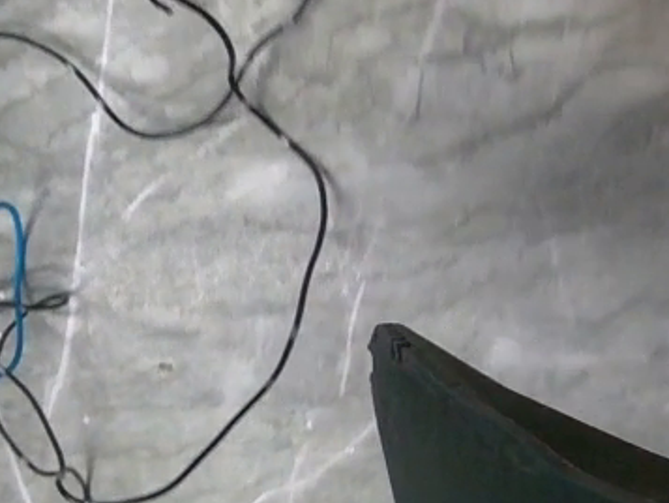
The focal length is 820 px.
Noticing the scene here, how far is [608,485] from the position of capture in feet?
0.265

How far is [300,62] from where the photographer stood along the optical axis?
185 mm

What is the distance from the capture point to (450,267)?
0.194 m

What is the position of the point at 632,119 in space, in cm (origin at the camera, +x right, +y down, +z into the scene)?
(5.8, -2.6, 17.6)

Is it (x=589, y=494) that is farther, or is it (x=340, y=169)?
(x=340, y=169)

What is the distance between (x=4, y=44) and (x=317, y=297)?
103 mm

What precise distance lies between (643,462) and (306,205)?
4.61 inches

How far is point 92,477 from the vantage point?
0.784 feet

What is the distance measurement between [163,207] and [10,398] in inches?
3.37

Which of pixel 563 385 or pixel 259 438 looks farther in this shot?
pixel 259 438

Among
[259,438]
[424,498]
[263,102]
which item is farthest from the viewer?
[259,438]

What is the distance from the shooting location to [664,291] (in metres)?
0.186

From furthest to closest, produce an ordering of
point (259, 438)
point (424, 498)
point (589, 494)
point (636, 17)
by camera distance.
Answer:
point (259, 438) > point (636, 17) > point (424, 498) > point (589, 494)

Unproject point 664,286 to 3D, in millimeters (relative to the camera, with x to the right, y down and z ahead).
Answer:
(67, 7, 185)

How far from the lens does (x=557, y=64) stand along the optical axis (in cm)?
17.5

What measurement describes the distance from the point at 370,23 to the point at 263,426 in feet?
0.352

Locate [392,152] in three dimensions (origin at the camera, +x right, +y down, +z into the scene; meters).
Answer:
(0.012, -0.022, 0.187)

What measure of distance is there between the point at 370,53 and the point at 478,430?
10.4 cm

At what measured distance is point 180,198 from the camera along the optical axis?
7.96 inches

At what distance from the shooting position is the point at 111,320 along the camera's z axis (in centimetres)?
21.8

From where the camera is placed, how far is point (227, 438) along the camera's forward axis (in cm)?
22.3

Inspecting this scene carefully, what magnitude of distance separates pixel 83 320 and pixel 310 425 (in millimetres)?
69

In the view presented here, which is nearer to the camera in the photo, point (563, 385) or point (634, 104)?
point (634, 104)
